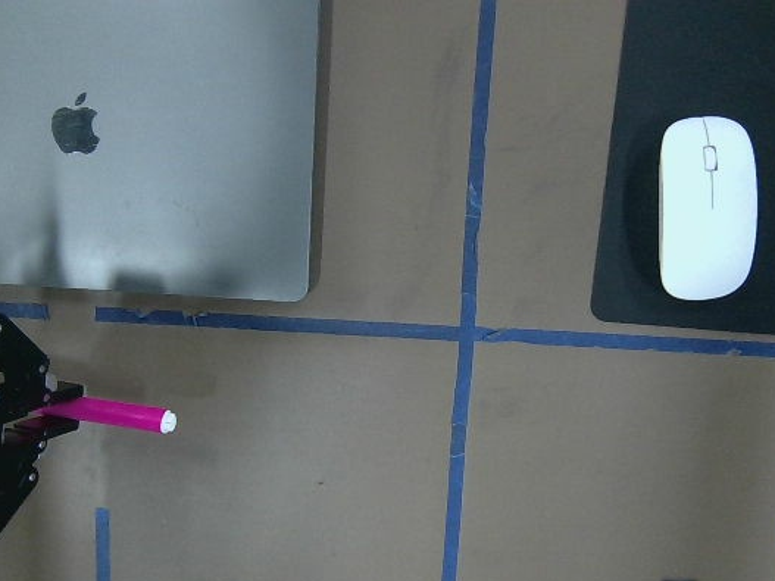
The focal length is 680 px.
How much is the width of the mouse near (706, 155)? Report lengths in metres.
Approx. 0.059 m.

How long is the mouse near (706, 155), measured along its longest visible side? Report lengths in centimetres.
Approx. 11.2 cm.

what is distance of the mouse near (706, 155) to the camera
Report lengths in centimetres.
Approx. 41.3 cm.

